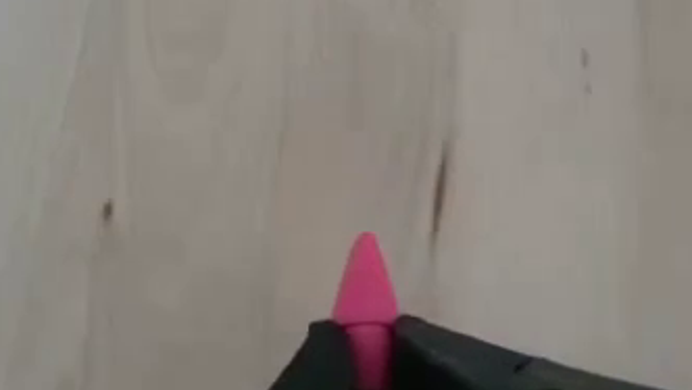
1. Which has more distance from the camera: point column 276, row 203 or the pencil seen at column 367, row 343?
point column 276, row 203
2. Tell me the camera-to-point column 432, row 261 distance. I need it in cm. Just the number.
17.3
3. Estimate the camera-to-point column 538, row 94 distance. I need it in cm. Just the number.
18.2
